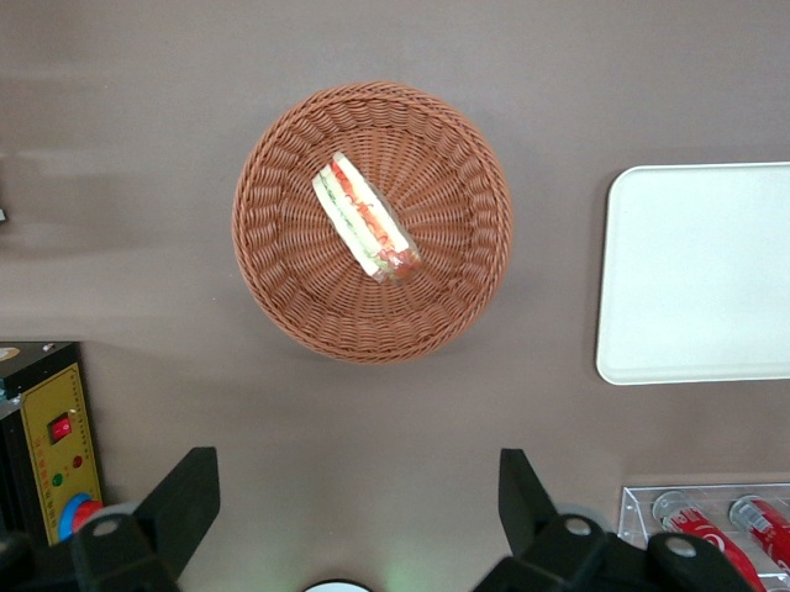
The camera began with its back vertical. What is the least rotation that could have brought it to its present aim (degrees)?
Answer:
77°
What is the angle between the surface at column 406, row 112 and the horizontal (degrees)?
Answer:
67°
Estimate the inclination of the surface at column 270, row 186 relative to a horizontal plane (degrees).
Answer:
61°
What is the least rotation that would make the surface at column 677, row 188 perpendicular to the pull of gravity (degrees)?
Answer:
0°
